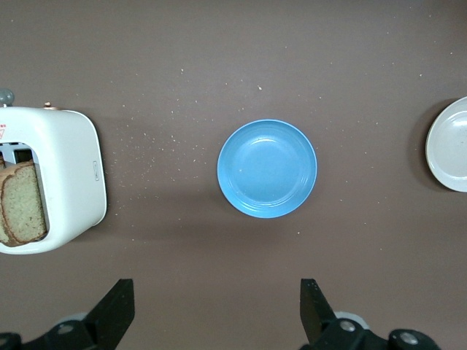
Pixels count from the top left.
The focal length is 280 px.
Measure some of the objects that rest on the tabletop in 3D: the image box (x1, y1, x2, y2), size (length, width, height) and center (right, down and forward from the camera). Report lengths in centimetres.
1. blue plate: [217, 120, 317, 218], [19.2, 19.1, 2.1], [6.8, -1.1, 57.1] cm

